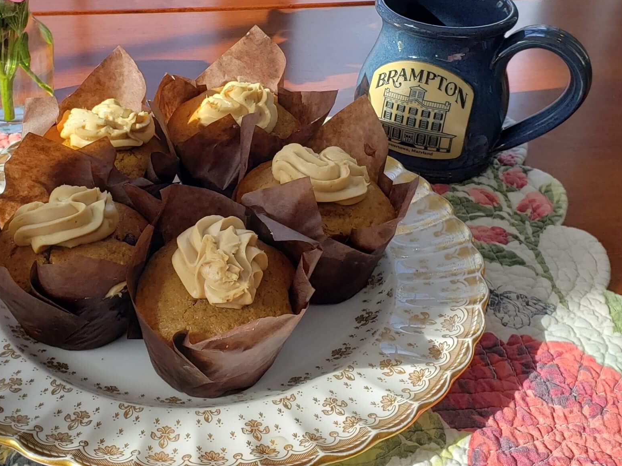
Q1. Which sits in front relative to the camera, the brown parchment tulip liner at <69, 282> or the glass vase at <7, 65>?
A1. the brown parchment tulip liner

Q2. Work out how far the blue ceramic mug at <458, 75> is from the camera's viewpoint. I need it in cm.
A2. about 55.6 cm

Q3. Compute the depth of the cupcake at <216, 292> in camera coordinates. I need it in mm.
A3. about 460 mm

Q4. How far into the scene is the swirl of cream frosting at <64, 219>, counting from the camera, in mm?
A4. about 486 mm

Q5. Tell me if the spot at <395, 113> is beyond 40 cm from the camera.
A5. yep

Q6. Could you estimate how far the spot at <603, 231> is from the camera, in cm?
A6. about 55.9 cm

